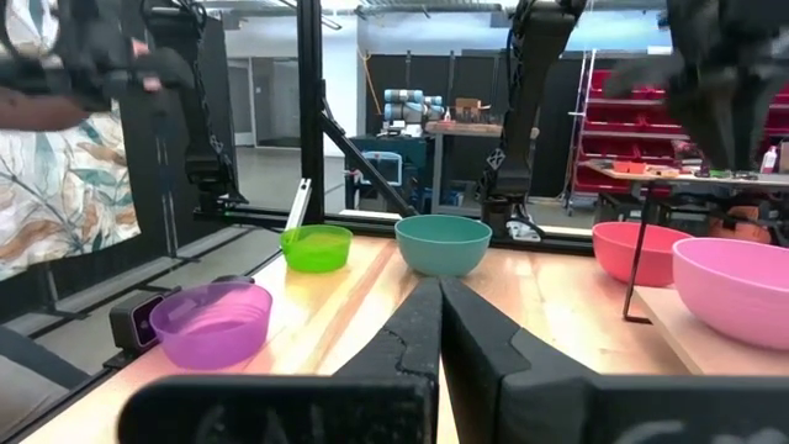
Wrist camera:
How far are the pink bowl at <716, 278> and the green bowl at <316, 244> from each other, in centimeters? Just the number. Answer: 51.1
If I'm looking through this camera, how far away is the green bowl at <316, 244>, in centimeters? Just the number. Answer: 64.7
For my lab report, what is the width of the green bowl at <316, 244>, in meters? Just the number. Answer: 0.104
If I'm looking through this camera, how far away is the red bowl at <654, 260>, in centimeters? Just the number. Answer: 54.3
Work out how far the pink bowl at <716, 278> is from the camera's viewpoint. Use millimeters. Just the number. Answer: 346
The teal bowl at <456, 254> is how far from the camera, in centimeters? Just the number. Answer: 56.6
